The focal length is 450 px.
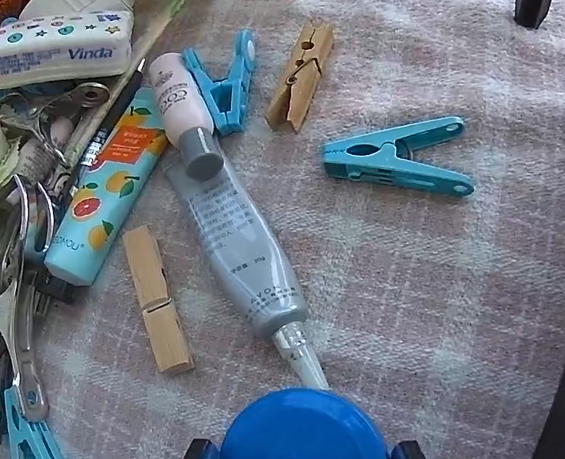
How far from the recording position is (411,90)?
0.18m

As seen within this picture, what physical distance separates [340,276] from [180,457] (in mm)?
90

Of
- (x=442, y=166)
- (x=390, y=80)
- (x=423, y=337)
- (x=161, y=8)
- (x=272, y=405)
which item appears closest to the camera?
(x=272, y=405)

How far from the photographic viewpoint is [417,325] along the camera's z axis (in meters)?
0.14

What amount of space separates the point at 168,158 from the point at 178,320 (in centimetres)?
7.4

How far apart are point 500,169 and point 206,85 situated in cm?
12.6

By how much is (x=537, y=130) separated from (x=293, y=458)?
0.15m

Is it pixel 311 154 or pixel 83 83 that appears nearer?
pixel 311 154

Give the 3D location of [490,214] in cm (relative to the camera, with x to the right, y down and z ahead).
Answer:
(7.3, -0.8, 14.8)

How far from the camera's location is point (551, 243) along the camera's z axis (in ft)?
0.46

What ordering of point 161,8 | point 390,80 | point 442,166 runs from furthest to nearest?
point 161,8, point 390,80, point 442,166

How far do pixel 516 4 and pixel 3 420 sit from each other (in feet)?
1.04

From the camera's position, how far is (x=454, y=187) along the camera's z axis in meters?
0.15

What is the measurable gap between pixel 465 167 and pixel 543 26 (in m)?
0.10

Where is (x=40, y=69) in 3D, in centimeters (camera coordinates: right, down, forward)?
(-11.2, -8.2, 18.0)

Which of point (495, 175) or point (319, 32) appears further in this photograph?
point (319, 32)

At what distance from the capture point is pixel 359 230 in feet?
0.53

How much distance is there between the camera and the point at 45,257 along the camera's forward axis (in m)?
0.17

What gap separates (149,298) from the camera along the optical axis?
16.1 cm

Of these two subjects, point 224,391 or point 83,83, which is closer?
point 224,391

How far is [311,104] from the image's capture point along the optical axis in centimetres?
18.7

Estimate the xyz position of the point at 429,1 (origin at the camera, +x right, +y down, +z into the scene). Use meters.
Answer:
(0.070, -0.119, 0.197)

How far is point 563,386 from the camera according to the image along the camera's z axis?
0.377 feet
